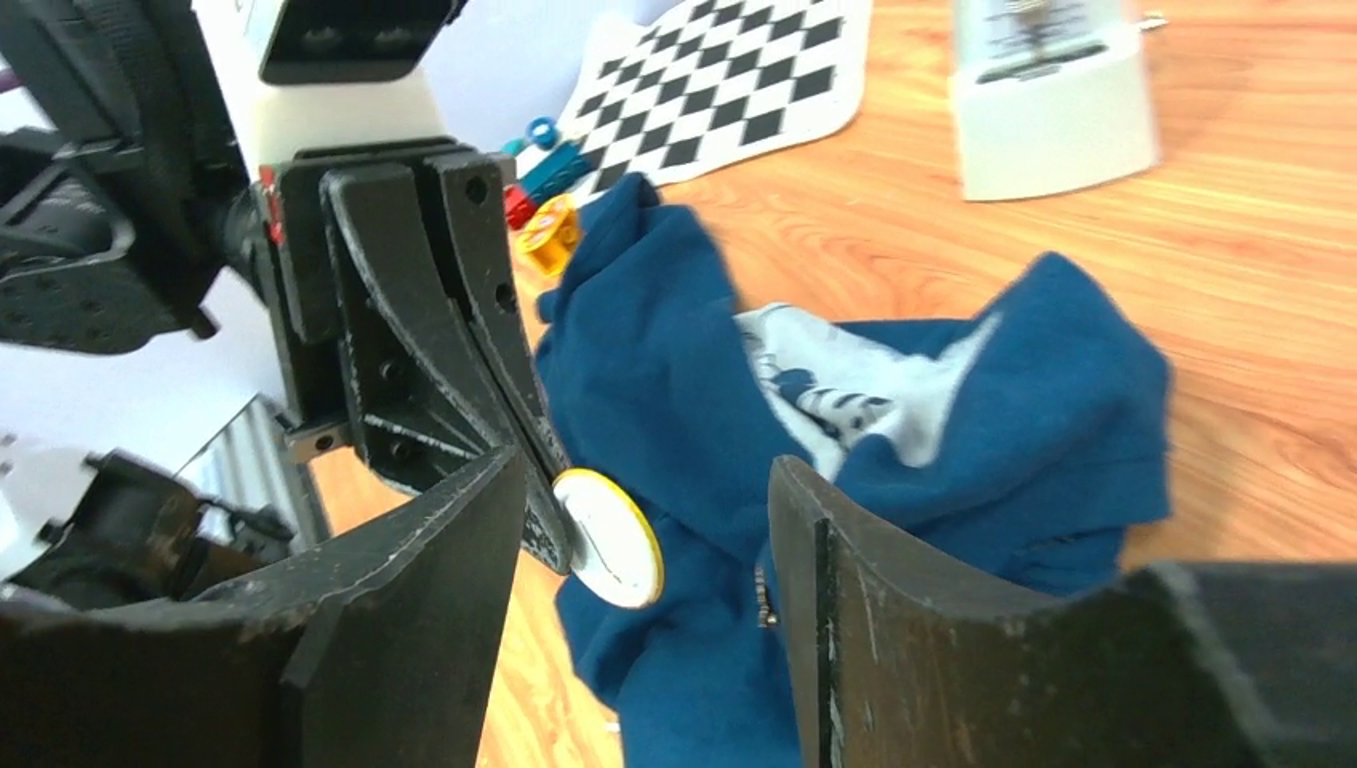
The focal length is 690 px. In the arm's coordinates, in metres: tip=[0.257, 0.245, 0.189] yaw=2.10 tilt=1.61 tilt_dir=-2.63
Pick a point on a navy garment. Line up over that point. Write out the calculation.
Navy garment: at (1034, 484)
Going straight down, the gripper lands at: (877, 696)
Gap right in the image ~ 0.077 m
Gap up in the image ~ 0.036 m
Image right, in the arm's axes = (cos(yaw), sin(yaw)) = (cos(2.10), sin(2.10)) = (-0.505, 0.863)
Image up, in the arm's axes = (-sin(yaw), cos(yaw)) = (-0.863, -0.505)
Move = gap right * image right + gap up * image up = 0.077 * (-0.505, 0.863) + 0.036 * (-0.863, -0.505) = (-0.070, 0.048) m
New position = tip + move = (0.257, 0.245) + (-0.070, 0.048) = (0.187, 0.293) m
Distance to move = sqrt((-0.070)**2 + 0.048**2) = 0.085 m
Lined up before the move (within 0.02 m)? 0.085 >= 0.02, so no
